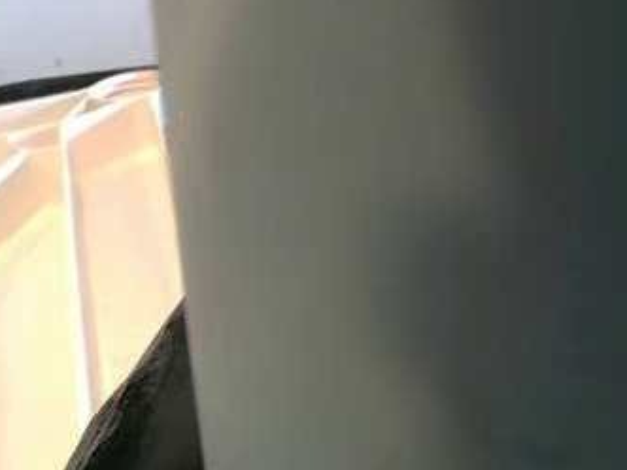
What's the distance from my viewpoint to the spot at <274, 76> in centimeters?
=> 4.9
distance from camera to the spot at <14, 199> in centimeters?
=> 33.9
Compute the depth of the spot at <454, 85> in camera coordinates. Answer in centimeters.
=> 4.4
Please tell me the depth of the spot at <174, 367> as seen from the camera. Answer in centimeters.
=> 7.2
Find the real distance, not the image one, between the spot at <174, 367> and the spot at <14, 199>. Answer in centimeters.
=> 29.3
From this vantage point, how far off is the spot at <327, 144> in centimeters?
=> 4.8
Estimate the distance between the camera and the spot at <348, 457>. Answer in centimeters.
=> 5.7
